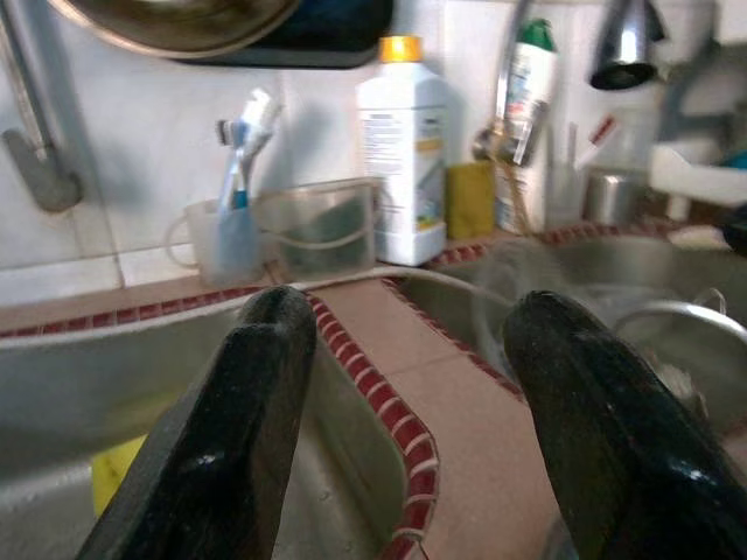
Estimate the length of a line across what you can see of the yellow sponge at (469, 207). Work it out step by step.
Physical size ≈ 9.0 cm
Opposite edges: (469, 163), (469, 237)
Size in pixels = 237 - 163 = 74 px
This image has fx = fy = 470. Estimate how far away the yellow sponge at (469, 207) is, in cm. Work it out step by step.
Distance from the camera = focal length * physical size / size in pixels = 470 * 9.0 / 74 = 57.2 cm
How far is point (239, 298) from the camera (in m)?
0.445
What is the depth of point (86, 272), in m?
0.468
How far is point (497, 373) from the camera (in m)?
0.313
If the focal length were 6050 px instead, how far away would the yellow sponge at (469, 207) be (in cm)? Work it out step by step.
Distance from the camera = focal length * physical size / size in pixels = 6050 * 9.0 / 74 = 735.8 cm
